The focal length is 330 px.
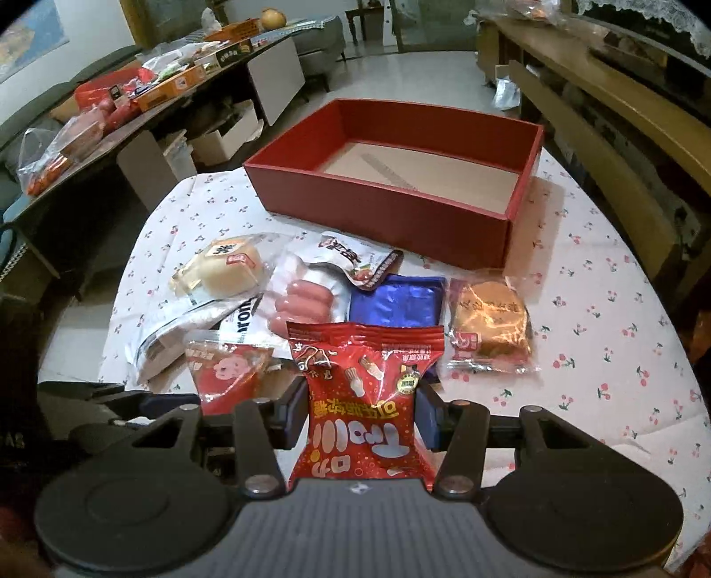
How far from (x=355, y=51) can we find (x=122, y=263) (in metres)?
2.663

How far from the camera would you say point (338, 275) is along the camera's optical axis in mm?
289

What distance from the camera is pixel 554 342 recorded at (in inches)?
8.93

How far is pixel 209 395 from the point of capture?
216mm

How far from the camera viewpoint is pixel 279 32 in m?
1.196

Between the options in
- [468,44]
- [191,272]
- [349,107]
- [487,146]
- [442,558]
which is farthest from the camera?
[468,44]

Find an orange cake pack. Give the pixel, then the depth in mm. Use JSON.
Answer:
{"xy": [489, 324], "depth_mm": 221}

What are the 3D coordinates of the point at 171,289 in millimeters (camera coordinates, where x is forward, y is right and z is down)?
(337, -215, -23)

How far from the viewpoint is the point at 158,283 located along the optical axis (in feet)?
1.152

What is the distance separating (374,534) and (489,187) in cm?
37.4

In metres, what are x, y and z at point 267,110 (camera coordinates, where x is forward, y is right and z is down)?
(1.020, -0.333, -0.723)

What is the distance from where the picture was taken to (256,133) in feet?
3.118

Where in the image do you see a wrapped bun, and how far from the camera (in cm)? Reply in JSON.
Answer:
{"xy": [221, 271], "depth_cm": 26.5}

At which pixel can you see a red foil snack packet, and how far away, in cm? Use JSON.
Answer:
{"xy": [368, 369], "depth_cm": 14.3}

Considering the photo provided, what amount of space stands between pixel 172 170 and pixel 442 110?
1.858 ft

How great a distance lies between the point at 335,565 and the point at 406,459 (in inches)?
4.01

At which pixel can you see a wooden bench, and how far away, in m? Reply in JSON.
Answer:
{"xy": [593, 153], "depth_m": 0.336}

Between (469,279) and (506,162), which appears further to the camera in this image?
(506,162)

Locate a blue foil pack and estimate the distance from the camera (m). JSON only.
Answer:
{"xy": [395, 303], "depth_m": 0.260}

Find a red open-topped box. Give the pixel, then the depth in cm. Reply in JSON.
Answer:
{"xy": [378, 213], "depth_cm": 28.6}

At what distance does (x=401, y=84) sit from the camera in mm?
1433

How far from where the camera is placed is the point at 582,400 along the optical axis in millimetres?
195

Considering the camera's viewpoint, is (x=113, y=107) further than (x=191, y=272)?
Yes
